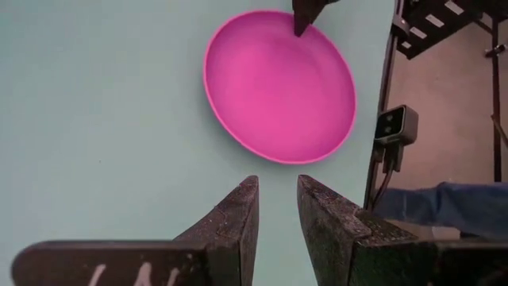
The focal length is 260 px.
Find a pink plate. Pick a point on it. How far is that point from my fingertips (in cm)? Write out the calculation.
Where the fingertips would meet: pixel (280, 190), depth: about 11.0 cm
Pink plate: pixel (278, 78), depth: about 31.6 cm
Ahead = object depth - fingertip depth = 31.6 - 11.0 = 20.6 cm
Right of the fingertips: about 1.7 cm
Down from the fingertips: about -10.2 cm
Distance = sqrt(ahead^2 + right^2 + down^2) = sqrt(20.6^2 + 1.7^2 + (-10.2)^2) = 23.0 cm
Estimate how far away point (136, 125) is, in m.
0.251
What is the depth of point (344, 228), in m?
0.063
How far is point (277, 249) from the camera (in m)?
0.267
